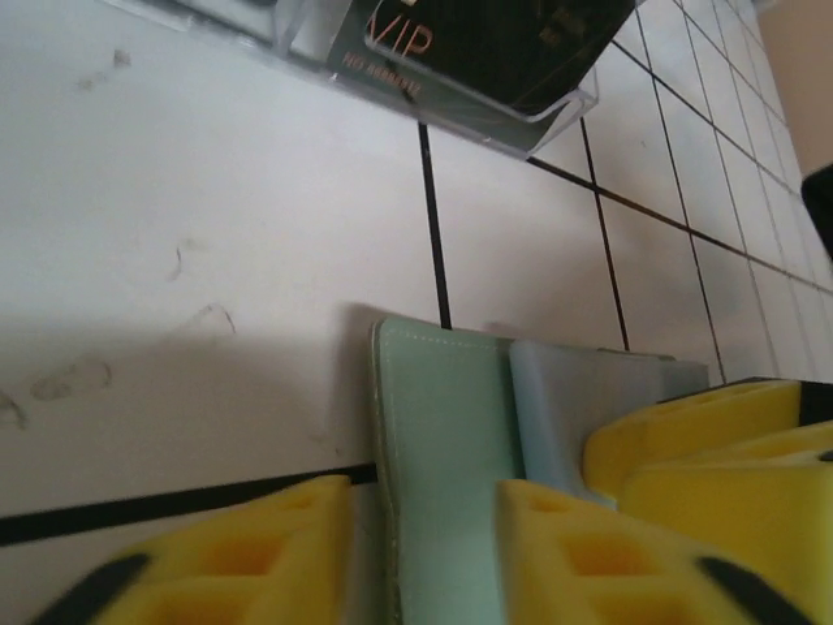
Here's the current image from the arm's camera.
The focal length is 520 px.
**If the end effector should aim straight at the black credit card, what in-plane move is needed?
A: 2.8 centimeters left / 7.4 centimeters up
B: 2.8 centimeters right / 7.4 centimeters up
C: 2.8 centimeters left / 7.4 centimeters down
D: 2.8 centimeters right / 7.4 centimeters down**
B: 2.8 centimeters right / 7.4 centimeters up

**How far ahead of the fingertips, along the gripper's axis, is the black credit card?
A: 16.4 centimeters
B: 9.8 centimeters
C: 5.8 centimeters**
B: 9.8 centimeters

